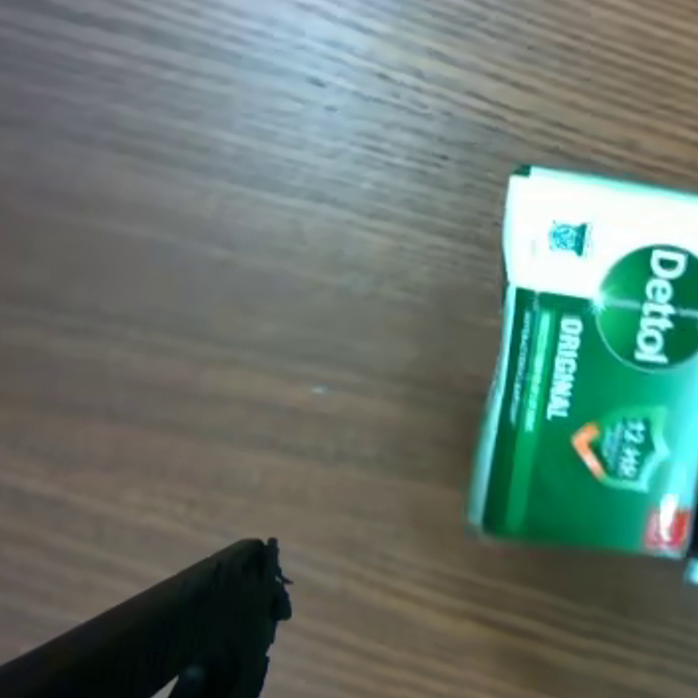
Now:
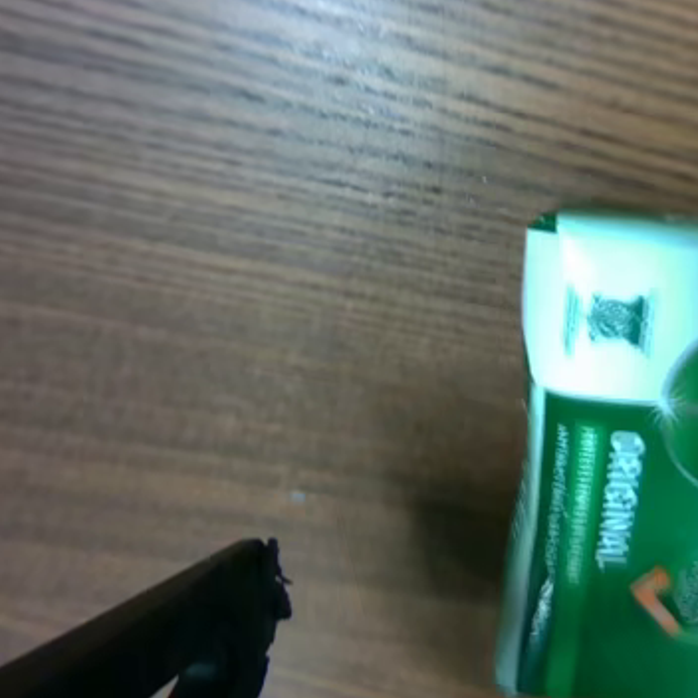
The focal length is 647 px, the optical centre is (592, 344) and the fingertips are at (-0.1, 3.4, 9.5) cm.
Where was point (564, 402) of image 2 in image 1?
[529, 293]
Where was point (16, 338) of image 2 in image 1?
[114, 253]
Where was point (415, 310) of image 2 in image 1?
[421, 245]
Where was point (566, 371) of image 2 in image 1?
[531, 271]
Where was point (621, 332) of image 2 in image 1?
[570, 245]
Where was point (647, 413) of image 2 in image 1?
[585, 303]
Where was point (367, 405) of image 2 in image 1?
[379, 317]
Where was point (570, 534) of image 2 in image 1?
[528, 392]
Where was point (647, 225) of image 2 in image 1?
[591, 177]
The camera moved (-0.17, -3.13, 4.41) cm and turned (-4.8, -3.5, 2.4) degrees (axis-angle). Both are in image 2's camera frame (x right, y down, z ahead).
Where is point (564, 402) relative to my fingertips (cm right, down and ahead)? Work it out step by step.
In image 1: (529, 293)
Lens distortion: small
Without the rotation = (529, 293) rotated by (4.8, 3.5, -2.4) degrees = (565, 240)
Shift in y = 240 − 402 = -162 px
Pixels from centre = 240 − 344 = -104 px
Depth = (focal length × move down − pixels from centre × move ahead) ÷ shift = (647 × (-3.13) − (-104) × 4.41) ÷ (-162) = (-2025.11 − (-458.64)) ÷ (-162) = -1566.47 ÷ (-162) = 9.7 cm
Right of the camera = (x − centre x) × depth ÷ focal length = (564 − 592) × 9.7 ÷ 647 = -0.4 cm
Down from the camera = (y − centre y) × depth ÷ focal length = (402 − 344) × 9.7 ÷ 647 = 0.9 cm
Offset = (right, down, depth) − fingertips = (-0.4, 0.9, 9.7) − (-0.1, 3.4, 9.5) = (-0.3, -2.5, 0.2) cm
Would the fingertips close on that exact spot? no
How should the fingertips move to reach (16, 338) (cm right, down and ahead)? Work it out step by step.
In image 1: (114, 253)
Lens distortion: small
Without the rotation = (114, 253) rotated by (4.8, 3.5, -2.4) degrees = (162, 221)
Shift in x = 162 − 16 = 146 px
Pixels from centre = 162 − 592 = -430 px
Depth = (focal length × move right − pixels from centre × move ahead) ÷ shift = (647 × (-0.17) − (-430) × 4.41) ÷ 146 = (-109.99 − (-1896.3)) ÷ 146 = 1786.31 ÷ 146 = 12.2 cm
Right of the camera = (x − centre x) × depth ÷ focal length = (16 − 592) × 12.2 ÷ 647 = -10.9 cm
Down from the camera = (y − centre y) × depth ÷ focal length = (338 − 344) × 12.2 ÷ 647 = -0.1 cm
Offset = (right, down, depth) − fingertips = (-10.9, -0.1, 12.2) − (-0.1, 3.4, 9.5) = (-10.8, -3.5, 2.7) cm
Would the fingertips close on that exact spot? no
